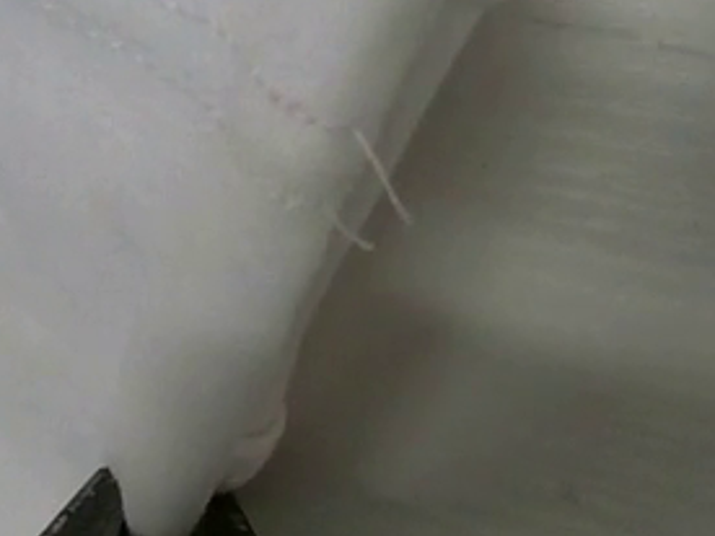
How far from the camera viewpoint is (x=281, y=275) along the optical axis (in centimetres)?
12.5

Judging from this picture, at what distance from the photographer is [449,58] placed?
110 millimetres

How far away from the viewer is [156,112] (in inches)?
4.97

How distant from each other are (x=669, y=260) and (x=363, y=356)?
0.037 m

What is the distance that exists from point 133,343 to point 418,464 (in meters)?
0.043

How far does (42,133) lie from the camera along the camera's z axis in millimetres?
135

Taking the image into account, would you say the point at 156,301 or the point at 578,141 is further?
the point at 156,301

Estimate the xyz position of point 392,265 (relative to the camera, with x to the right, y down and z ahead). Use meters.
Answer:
(0.004, 0.000, 0.122)

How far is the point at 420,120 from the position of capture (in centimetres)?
11.4

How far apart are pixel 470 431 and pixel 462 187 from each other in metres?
0.030

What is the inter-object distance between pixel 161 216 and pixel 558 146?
50 millimetres

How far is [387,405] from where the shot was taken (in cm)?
12.8

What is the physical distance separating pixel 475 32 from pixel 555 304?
30mm

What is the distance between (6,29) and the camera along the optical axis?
131 millimetres

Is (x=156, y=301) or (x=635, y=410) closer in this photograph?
(x=635, y=410)

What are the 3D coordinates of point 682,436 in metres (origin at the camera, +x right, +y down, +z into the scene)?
(0.035, 0.018, 0.115)

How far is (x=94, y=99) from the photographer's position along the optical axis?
0.130m

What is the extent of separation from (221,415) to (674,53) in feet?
0.228

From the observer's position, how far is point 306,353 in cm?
13.1

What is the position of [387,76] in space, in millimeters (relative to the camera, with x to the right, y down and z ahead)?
(3, -20, 111)
